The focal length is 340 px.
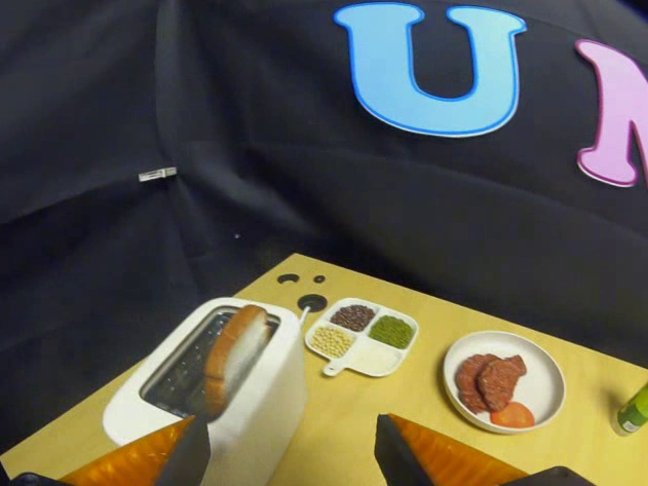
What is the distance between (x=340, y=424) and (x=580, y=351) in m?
0.47

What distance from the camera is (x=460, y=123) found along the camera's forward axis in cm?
50.6

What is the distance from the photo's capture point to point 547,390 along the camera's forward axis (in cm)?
37.4

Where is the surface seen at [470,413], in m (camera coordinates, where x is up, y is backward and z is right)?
(-0.234, -0.342, 0.192)

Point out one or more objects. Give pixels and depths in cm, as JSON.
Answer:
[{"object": "toaster", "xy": [257, 414], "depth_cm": 22.2}, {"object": "bread slice", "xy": [234, 354], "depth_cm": 22.3}]

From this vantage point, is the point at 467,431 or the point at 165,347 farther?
the point at 467,431

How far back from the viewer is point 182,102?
74.0 cm

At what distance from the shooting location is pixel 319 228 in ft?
2.52

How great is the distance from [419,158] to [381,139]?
0.08m

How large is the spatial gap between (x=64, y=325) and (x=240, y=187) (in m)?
0.59

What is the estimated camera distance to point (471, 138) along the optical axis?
0.51m

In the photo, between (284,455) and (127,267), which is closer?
(284,455)

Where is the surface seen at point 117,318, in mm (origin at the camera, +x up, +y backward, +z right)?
(-205, -735, -534)

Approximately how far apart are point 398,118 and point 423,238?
26.5 centimetres

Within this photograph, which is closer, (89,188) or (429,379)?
(429,379)

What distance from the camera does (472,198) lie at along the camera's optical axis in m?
0.55

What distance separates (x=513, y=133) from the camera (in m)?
0.46

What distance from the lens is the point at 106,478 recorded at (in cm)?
6.3
